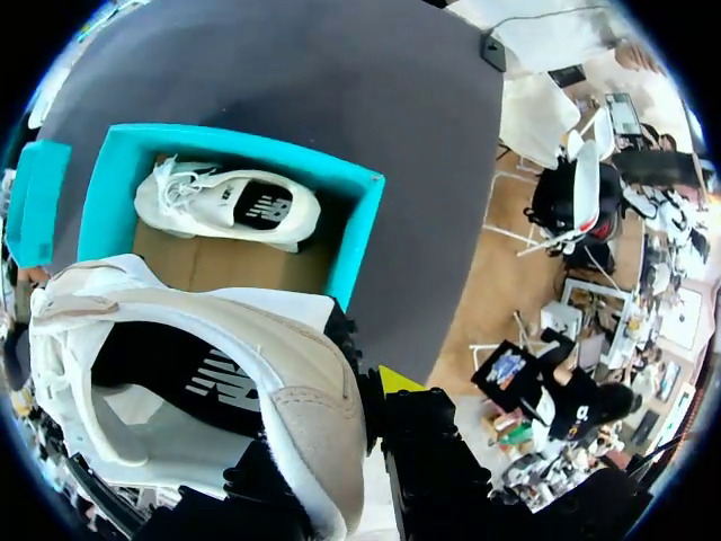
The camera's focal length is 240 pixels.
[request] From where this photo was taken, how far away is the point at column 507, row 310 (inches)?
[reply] roughly 54.4in
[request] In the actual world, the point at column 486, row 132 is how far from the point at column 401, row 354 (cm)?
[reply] roughly 46.4cm
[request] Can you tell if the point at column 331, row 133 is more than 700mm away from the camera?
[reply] no
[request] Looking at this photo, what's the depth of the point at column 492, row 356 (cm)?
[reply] roughly 113.5cm
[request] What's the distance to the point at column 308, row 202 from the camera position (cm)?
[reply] roughly 22.1cm
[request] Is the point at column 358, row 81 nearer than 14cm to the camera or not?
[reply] no
